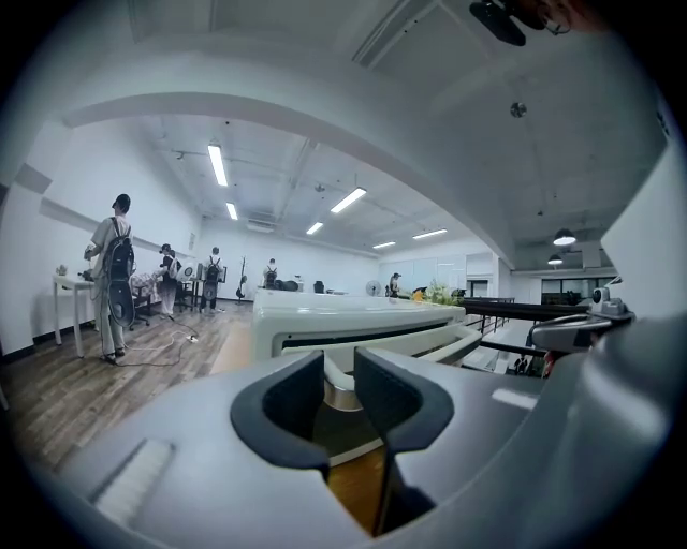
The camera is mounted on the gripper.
The range from the camera to the spot at pixel column 239, row 199 is 4.13 m.
The camera sees the spot at pixel column 253, row 194 at a depth of 3.93 m.
From where the picture was taken, the spot at pixel column 199, row 318 is about 2.65 m away.
In camera coordinates, the spot at pixel column 224, row 182 has a depth of 2.47 m.
The image puts the spot at pixel column 424, row 173 at a depth of 1.41 m.
Relative to the camera, the spot at pixel column 449, row 169 sits at a depth of 1.63 m.
The depth at the spot at pixel column 368, row 150 is 1.16 m.
